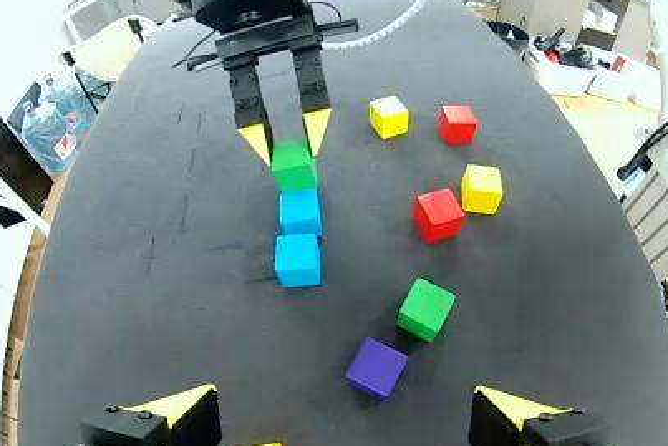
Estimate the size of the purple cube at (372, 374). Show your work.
Real size ~ 3.1 cm
Edge pixels: (365, 390), (387, 347)
Size in pixels = sqrt((387 - 365)**2 + (390 - 347)**2) = 48 px
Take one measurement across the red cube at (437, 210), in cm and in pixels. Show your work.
Real size ~ 3.8 cm
Edge pixels: (432, 193), (446, 237)
Size in pixels = sqrt((446 - 432)**2 + (237 - 193)**2) = 46 px
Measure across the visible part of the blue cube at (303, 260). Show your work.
Real size ~ 3.2 cm
Edge pixels: (275, 260), (319, 260)
Size in pixels = 319 - 275 = 44 px
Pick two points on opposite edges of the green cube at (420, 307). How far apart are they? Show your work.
Real size ~ 3.1 cm
Edge pixels: (404, 299), (444, 319)
Size in pixels = sqrt((444 - 404)**2 + (319 - 299)**2) = 45 px
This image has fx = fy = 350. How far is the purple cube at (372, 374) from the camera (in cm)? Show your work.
Depth = focal length * real size / size in pixels = 350 * 3.1 / 48 = 22.6 cm
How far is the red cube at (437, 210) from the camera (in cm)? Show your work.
Depth = focal length * real size / size in pixels = 350 * 3.8 / 46 = 28.9 cm
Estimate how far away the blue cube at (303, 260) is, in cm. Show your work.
Depth = focal length * real size / size in pixels = 350 * 3.2 / 44 = 25.5 cm
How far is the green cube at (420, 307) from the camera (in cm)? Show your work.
Depth = focal length * real size / size in pixels = 350 * 3.1 / 45 = 24.1 cm
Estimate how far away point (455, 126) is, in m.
0.317
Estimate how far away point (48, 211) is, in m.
1.333
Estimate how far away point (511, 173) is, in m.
0.319
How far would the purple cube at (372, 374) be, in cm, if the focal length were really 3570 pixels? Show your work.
Depth = focal length * real size / size in pixels = 3570 * 3.1 / 48 = 230.6 cm
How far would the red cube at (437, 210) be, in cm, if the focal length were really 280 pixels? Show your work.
Depth = focal length * real size / size in pixels = 280 * 3.8 / 46 = 23.1 cm
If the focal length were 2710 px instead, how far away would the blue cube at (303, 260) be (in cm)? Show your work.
Depth = focal length * real size / size in pixels = 2710 * 3.2 / 44 = 197.1 cm
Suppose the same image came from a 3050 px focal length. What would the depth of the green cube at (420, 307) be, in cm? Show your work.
Depth = focal length * real size / size in pixels = 3050 * 3.1 / 45 = 210.1 cm
